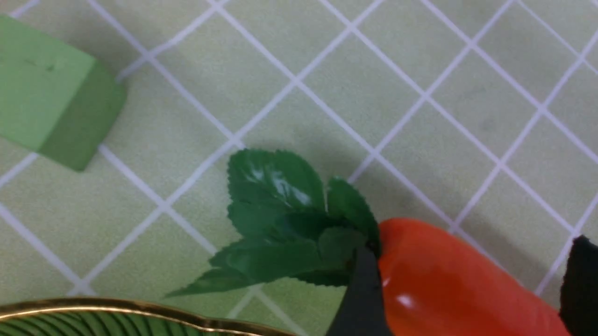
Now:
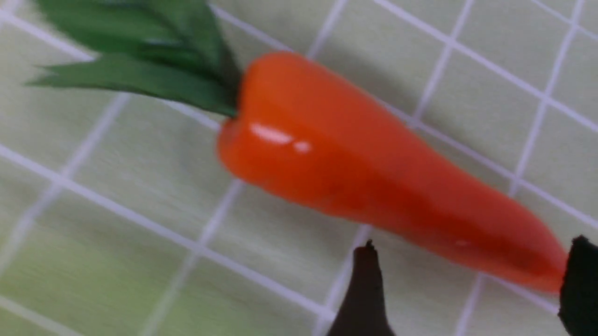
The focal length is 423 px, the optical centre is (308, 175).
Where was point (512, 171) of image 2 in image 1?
out of view
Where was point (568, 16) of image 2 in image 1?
out of view
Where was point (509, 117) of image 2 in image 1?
out of view
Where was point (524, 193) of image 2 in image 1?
out of view
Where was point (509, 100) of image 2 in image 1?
out of view
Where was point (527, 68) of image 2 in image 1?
out of view
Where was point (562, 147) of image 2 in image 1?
out of view
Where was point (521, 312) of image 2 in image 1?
out of view
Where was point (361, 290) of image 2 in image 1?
on the gripper
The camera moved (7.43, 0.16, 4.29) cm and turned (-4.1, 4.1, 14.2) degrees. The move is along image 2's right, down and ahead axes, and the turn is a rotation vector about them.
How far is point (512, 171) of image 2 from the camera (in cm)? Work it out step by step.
Same point in image 1: out of view, so can't triangulate
Estimated depth ≈ 17.2 cm
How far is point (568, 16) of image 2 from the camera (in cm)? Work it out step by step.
Same point in image 1: out of view, so can't triangulate
Estimated depth ≈ 19.5 cm
